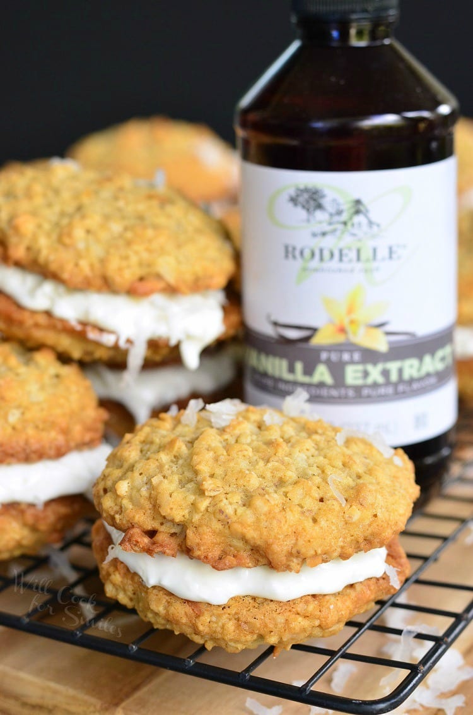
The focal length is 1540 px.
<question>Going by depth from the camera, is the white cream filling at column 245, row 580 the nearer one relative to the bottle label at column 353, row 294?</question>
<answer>Yes</answer>
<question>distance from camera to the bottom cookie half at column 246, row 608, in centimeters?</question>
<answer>37.0</answer>
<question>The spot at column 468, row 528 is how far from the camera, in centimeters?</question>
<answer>47.0</answer>
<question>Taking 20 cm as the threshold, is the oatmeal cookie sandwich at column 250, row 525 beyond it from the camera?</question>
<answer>Yes</answer>
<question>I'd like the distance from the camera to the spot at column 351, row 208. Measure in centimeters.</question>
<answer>43.4</answer>
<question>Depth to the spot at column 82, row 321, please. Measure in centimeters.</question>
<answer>43.1</answer>
